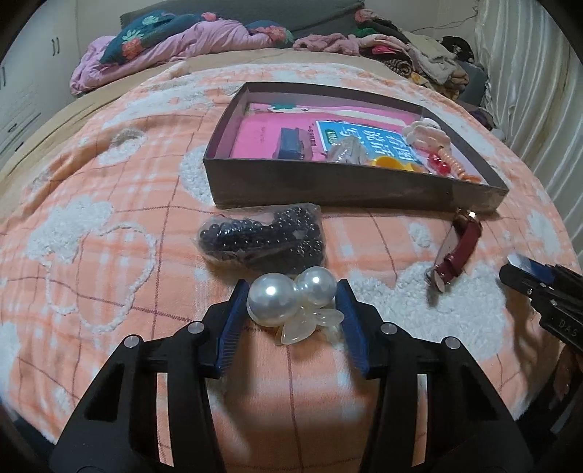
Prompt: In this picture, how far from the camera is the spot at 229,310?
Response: 9.0 cm

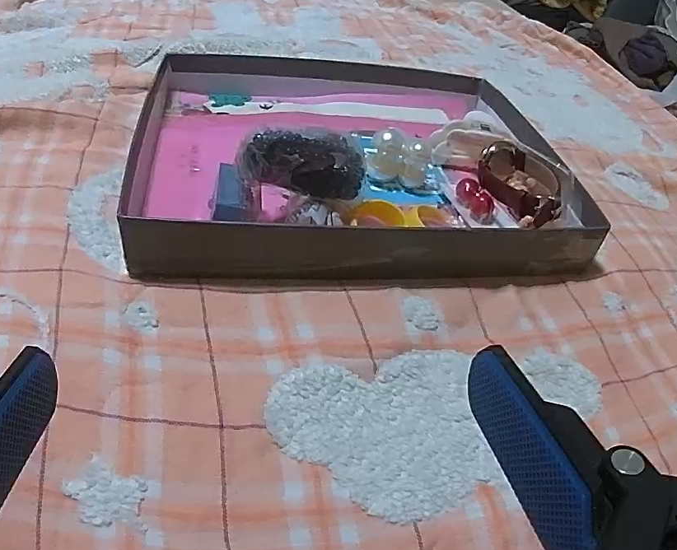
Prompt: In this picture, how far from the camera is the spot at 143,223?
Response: 23.5 cm

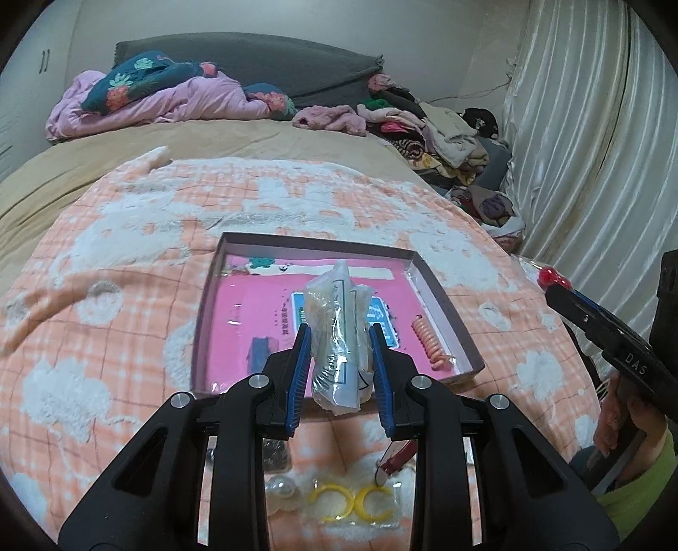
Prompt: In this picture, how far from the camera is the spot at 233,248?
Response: 34.4 cm

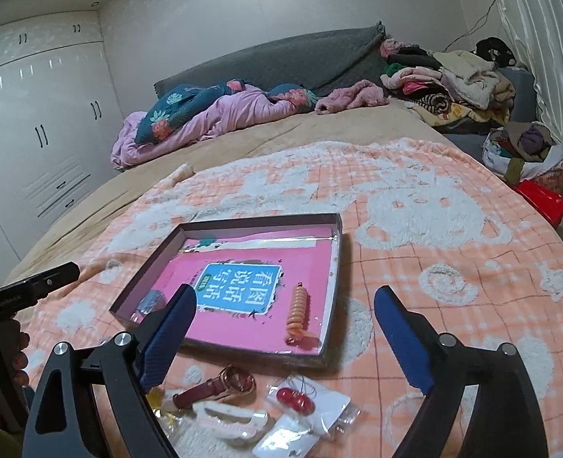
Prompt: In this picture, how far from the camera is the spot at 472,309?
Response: 20.1 cm

